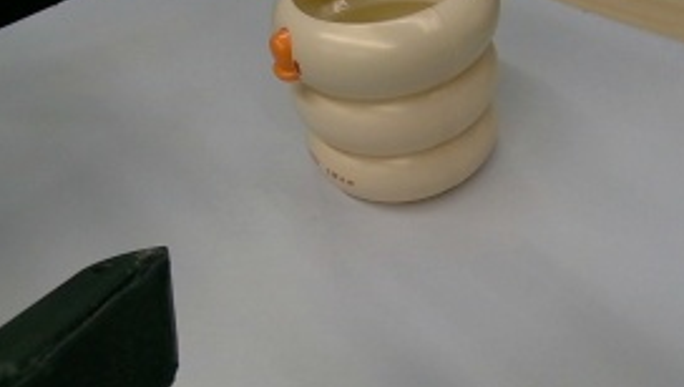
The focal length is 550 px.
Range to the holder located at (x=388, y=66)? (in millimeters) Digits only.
220
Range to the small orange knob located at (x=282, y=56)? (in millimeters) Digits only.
235
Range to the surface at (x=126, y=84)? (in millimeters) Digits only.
418
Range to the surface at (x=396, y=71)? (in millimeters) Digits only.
221
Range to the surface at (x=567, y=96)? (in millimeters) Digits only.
314
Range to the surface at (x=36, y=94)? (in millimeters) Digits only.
432
